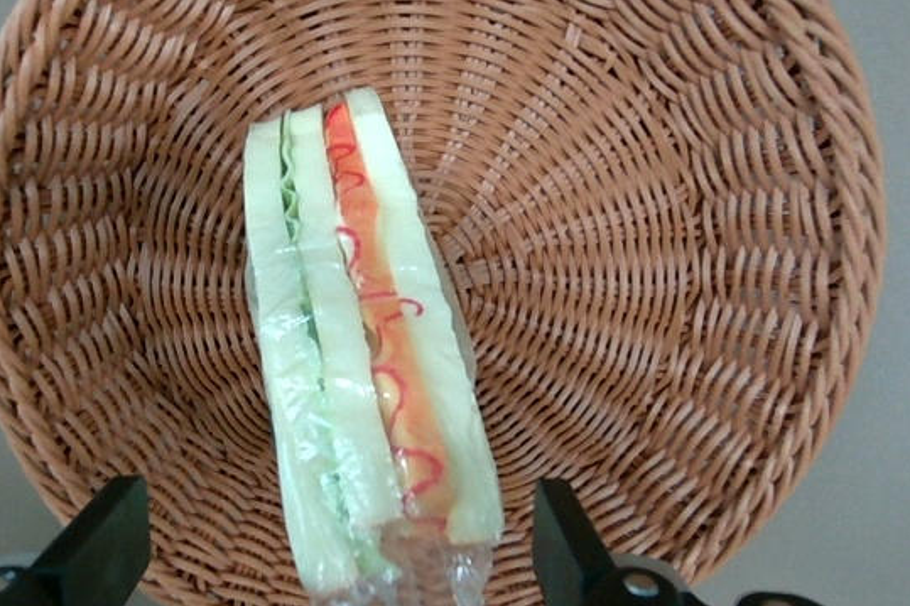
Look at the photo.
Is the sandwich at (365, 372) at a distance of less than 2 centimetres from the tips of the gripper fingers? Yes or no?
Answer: No.
